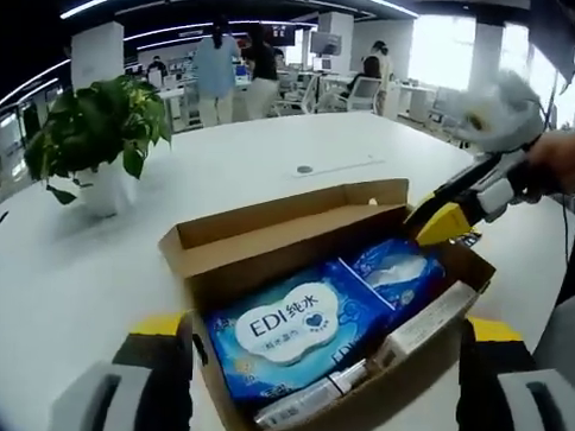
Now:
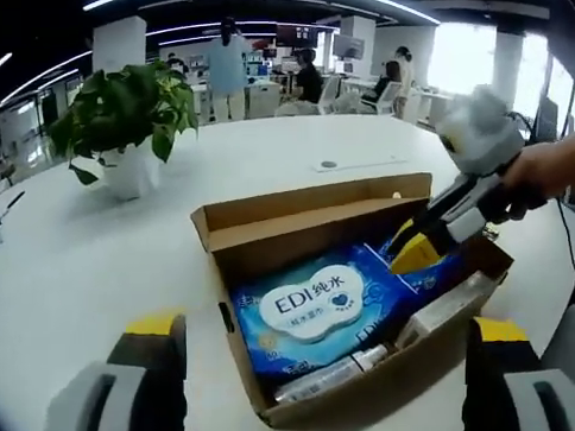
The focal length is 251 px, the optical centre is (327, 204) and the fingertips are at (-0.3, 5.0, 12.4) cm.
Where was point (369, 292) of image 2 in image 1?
[344, 310]
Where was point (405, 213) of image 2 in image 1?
[382, 224]
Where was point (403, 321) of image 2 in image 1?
[379, 339]
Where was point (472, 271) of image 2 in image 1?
[452, 282]
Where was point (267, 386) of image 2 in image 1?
[247, 410]
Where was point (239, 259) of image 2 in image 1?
[212, 281]
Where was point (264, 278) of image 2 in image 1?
[238, 300]
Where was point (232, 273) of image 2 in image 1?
[205, 297]
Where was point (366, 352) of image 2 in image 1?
[343, 371]
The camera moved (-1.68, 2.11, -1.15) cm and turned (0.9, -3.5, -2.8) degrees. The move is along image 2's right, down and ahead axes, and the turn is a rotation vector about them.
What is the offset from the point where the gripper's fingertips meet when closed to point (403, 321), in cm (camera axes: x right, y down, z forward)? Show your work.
Match in image 1: (379, 339)
Lens distortion: too large to triangulate
Depth ≈ 23.7 cm
Right of the camera ≈ 8.0 cm
Down from the camera ≈ 12.4 cm
From the fingertips = (right, down, depth) - fingertips = (8.0, 12.4, 23.7) - (-0.3, 5.0, 12.4) = (8.3, 7.4, 11.3) cm
Between the fingers? no
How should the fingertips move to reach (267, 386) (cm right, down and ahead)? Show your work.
Match in image 1: (247, 410)
Lens distortion: too large to triangulate
Depth ≈ 16.6 cm
Right of the camera ≈ -5.0 cm
Down from the camera ≈ 15.3 cm
From the fingertips = (right, down, depth) - fingertips = (-5.0, 15.3, 16.6) - (-0.3, 5.0, 12.4) = (-4.7, 10.3, 4.2) cm
Between the fingers? no
